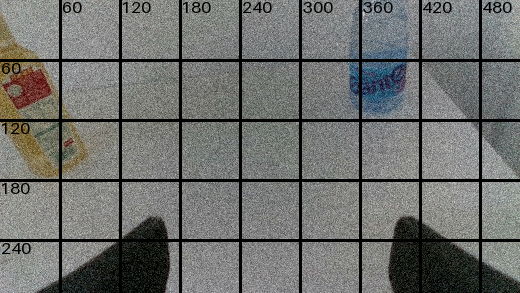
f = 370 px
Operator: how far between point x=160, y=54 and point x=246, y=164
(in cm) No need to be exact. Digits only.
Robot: 31
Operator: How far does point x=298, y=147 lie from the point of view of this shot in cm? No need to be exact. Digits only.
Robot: 41
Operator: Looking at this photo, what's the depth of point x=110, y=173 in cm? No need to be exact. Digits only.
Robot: 42
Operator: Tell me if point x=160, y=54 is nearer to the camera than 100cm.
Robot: Yes.
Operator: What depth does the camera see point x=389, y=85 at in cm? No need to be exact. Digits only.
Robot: 42
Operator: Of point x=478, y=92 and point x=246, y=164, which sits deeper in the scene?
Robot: point x=478, y=92
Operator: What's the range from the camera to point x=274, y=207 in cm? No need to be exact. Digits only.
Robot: 34
